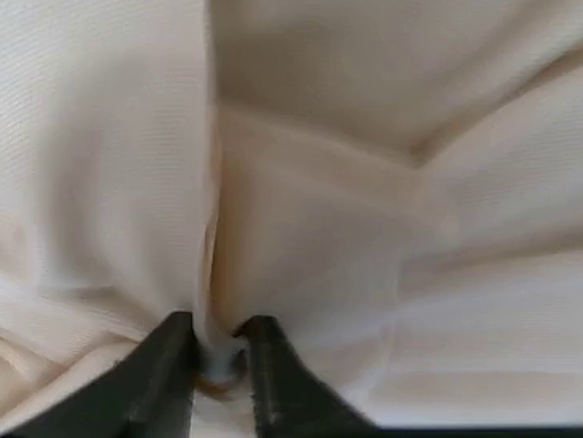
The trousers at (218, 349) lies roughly 0.3 inches from the fingertips.
